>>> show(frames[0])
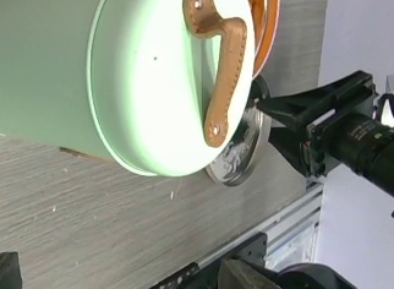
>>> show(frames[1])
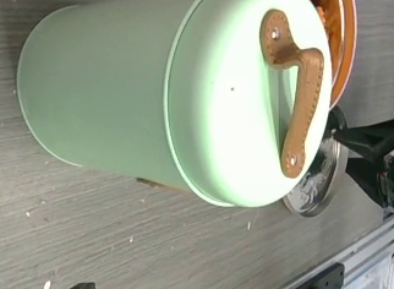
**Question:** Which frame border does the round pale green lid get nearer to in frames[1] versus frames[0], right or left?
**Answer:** right

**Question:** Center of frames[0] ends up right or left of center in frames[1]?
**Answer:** right

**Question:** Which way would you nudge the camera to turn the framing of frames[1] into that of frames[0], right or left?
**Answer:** right

